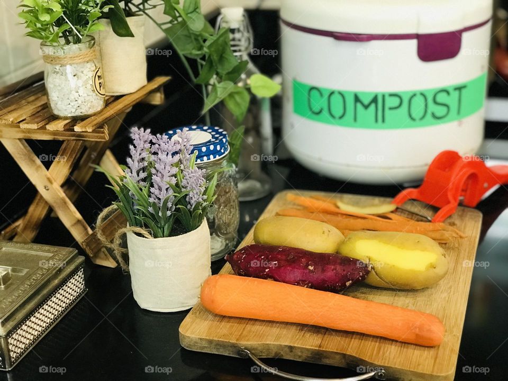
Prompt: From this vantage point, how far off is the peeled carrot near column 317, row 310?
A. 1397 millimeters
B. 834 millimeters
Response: B. 834 millimeters

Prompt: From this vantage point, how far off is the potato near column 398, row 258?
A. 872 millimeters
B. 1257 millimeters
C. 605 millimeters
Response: A. 872 millimeters

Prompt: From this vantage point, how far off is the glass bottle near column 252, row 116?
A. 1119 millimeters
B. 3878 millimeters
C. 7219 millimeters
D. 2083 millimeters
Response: A. 1119 millimeters

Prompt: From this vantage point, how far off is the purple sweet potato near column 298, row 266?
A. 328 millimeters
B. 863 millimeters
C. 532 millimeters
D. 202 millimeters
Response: B. 863 millimeters

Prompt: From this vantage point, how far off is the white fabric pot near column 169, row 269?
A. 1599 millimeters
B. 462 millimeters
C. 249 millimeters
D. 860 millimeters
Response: D. 860 millimeters

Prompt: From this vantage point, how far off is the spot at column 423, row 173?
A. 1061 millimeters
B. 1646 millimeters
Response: A. 1061 millimeters

